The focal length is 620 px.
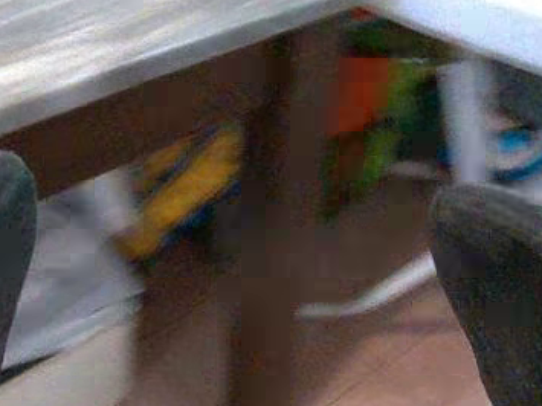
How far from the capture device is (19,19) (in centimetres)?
37.6

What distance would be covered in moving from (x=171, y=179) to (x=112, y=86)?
57.8 cm

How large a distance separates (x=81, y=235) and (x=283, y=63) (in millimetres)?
507

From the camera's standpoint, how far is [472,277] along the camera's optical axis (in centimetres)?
9.4

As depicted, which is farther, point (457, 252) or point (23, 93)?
point (23, 93)

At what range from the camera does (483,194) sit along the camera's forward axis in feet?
0.313

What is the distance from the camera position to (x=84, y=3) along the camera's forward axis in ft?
1.301

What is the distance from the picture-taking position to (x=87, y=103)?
0.322 metres

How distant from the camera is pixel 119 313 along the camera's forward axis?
829mm

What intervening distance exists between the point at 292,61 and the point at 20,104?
0.225m

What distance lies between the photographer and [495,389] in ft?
0.296

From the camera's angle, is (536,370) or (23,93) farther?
(23,93)

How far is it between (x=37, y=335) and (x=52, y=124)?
1.671ft

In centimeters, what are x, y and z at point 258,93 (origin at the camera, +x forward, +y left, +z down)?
(46.6, 1.0, -8.3)

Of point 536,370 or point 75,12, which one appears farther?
point 75,12

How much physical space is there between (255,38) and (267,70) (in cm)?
7.1

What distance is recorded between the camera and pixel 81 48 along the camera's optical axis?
0.346 m

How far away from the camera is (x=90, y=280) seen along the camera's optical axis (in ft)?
2.685

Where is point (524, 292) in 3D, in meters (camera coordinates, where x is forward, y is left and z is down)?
(0.082, -0.031, 0.011)

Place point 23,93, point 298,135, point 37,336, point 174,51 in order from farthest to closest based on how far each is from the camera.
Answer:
point 37,336, point 298,135, point 174,51, point 23,93

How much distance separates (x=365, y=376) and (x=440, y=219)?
0.980 m

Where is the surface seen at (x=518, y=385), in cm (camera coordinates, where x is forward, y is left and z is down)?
(8.4, -3.1, 2.3)

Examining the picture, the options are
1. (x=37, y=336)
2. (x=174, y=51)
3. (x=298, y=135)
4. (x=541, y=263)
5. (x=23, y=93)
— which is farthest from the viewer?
(x=37, y=336)
